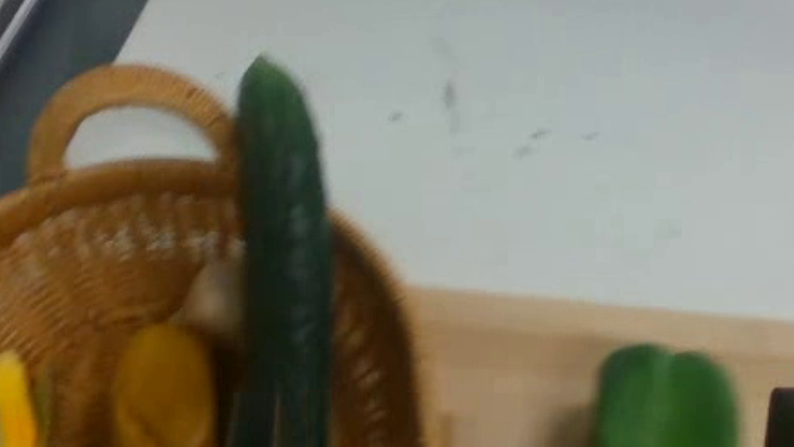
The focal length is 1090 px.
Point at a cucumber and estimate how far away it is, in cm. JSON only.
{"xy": [288, 281], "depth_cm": 45.7}
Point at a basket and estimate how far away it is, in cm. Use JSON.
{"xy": [91, 254], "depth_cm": 55.0}
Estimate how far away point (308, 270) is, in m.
0.460
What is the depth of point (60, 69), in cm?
93.1
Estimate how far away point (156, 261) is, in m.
0.557
